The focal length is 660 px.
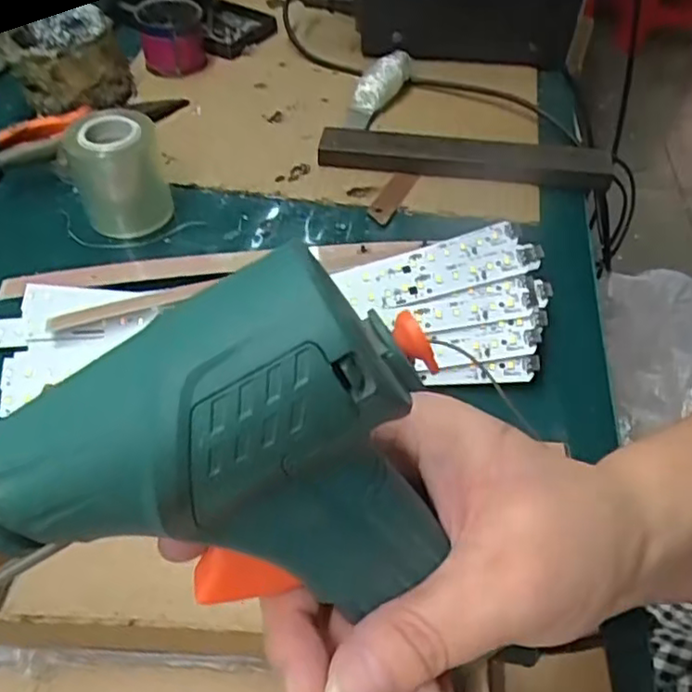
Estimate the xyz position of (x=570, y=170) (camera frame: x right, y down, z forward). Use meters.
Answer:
(0.159, -0.125, 0.469)

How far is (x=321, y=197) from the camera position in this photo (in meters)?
0.474

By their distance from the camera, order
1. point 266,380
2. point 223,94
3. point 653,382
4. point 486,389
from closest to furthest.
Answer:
point 266,380, point 486,389, point 223,94, point 653,382

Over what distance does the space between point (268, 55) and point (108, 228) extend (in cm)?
26.1

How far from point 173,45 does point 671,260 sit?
1473 mm

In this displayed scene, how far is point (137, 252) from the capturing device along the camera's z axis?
0.459m

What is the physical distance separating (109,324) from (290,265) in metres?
0.276

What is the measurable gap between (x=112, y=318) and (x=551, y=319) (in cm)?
24.9

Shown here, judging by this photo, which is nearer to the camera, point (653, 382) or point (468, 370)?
point (468, 370)

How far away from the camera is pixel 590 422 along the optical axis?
34.1 centimetres

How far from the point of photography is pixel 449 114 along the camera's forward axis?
0.586m

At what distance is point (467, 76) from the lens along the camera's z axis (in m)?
0.570

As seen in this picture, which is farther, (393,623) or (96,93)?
(96,93)

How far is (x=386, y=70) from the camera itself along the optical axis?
21.41 inches

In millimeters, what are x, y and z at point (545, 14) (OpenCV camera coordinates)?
(165, -274, 545)

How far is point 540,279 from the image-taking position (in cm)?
38.2

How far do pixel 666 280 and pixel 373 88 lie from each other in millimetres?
376

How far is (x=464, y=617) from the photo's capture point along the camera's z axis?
16.1 centimetres

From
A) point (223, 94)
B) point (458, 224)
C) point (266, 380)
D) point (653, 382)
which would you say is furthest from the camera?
point (653, 382)

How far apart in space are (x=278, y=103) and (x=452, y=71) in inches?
6.24

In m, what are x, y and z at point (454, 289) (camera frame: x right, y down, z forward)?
(0.061, -0.032, 0.375)

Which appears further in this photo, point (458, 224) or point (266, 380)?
point (458, 224)

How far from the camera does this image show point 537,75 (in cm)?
57.7
